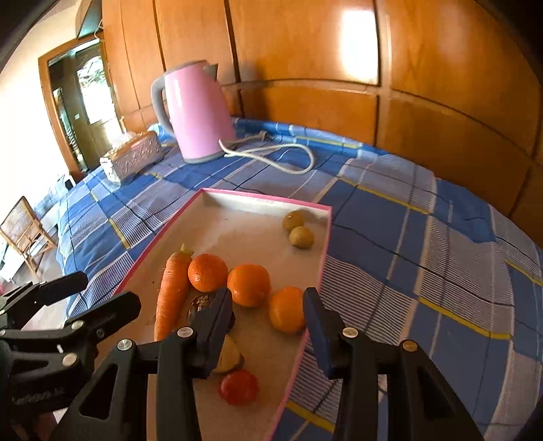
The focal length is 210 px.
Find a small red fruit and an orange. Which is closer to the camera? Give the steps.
Small red fruit: pixel (238, 388), depth ≈ 12.0 cm
Orange: pixel (249, 285), depth ≈ 17.2 cm
Comparison: 12.0 < 17.2
Closer to the camera: small red fruit
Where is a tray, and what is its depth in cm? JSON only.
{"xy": [238, 227], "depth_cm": 26.9}
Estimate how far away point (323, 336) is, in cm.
7.7
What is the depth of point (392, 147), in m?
0.36
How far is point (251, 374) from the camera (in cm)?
13.1
